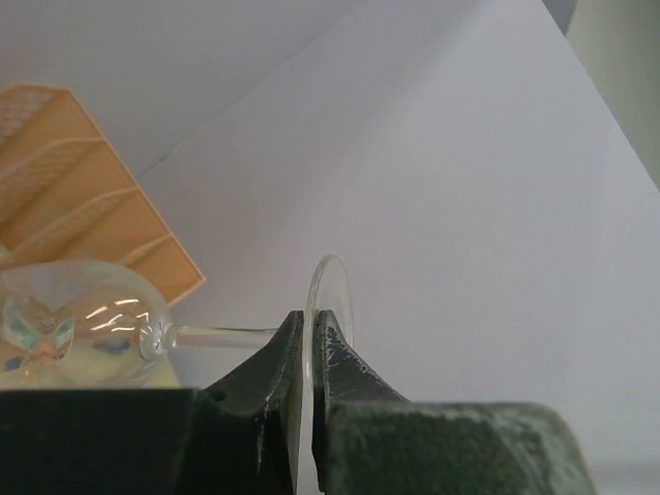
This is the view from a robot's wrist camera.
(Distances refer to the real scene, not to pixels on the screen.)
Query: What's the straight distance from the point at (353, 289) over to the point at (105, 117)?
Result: My estimate is 53.0 centimetres.
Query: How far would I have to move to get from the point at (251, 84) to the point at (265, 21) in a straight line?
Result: Somewhere around 15.2 centimetres.
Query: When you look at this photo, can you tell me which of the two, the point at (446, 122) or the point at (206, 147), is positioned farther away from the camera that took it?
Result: I think the point at (206, 147).
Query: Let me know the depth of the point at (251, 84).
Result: The point at (251, 84) sits about 79.3 centimetres away.
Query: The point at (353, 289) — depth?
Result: 76.0 centimetres, roughly.
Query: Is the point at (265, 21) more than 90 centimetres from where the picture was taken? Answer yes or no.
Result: No.
